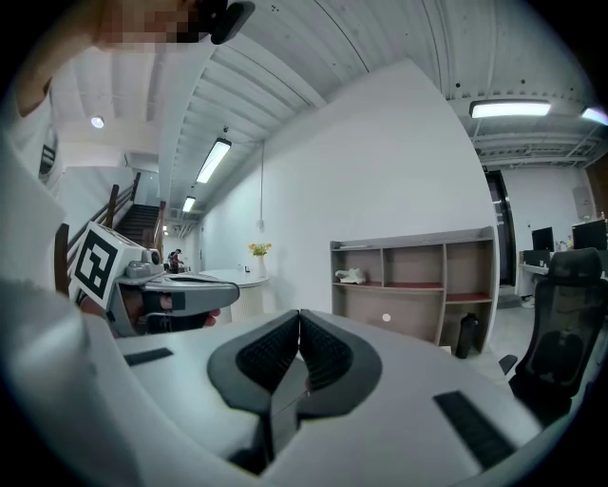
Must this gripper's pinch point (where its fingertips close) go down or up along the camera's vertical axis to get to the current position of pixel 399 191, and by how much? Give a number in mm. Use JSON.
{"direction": "up", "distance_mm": 356}

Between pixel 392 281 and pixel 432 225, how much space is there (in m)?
0.39

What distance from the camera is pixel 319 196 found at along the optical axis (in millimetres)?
1165

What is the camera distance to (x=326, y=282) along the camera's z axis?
1.09m

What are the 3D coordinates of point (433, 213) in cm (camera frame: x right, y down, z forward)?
(72.7, -15.4, 62.5)

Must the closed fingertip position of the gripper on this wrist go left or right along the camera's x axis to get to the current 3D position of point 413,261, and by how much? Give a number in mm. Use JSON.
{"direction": "right", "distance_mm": 636}

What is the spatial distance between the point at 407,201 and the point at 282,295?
1.34 meters

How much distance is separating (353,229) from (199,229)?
5103 mm

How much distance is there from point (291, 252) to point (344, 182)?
0.78 m

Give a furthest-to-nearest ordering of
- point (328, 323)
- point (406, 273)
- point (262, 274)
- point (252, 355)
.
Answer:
point (262, 274) > point (406, 273) > point (328, 323) > point (252, 355)

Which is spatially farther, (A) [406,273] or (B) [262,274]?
(B) [262,274]

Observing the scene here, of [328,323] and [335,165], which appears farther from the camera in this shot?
[335,165]

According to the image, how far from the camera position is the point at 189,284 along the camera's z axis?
5.08 inches

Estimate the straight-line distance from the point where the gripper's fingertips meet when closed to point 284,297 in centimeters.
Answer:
140.4

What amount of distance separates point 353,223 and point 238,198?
2.02m

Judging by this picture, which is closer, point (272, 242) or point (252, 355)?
point (252, 355)

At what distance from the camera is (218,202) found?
310.7cm

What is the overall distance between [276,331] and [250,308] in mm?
1205

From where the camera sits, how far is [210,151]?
58.19 inches

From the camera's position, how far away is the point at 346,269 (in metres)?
0.97

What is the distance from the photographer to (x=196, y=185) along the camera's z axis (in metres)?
2.90

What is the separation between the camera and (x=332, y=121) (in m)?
1.08

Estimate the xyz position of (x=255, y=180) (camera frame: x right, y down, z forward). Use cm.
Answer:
(-68.2, -87.7, 191.3)

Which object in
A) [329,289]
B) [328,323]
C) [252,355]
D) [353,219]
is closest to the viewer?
[252,355]

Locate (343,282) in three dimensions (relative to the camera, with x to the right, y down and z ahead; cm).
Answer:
(25.5, 26.0, 85.7)

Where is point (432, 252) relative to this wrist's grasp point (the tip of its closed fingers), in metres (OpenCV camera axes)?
(0.716, 0.008, 0.516)

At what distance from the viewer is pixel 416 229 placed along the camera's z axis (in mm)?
692
